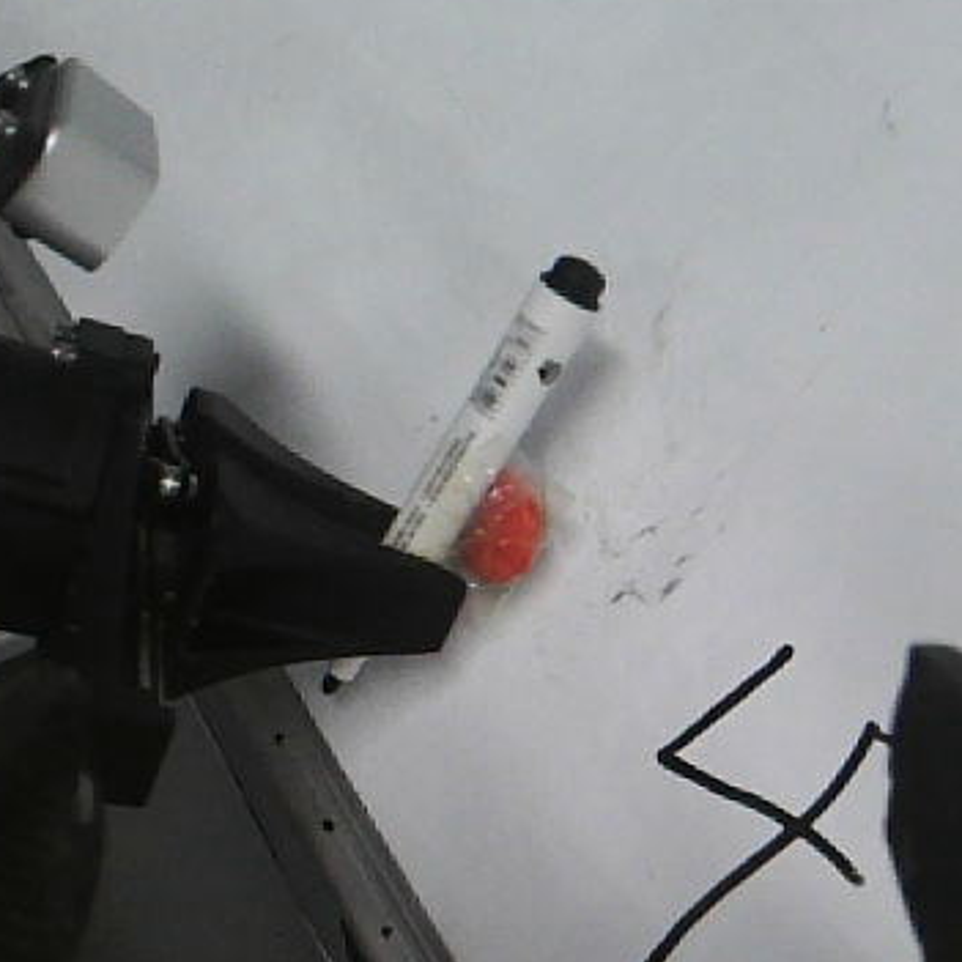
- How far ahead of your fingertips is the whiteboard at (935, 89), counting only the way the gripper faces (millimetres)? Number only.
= 210
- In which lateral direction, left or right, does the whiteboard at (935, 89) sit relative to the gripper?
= right
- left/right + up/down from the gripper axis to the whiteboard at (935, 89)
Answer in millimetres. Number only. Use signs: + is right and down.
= 101, -28
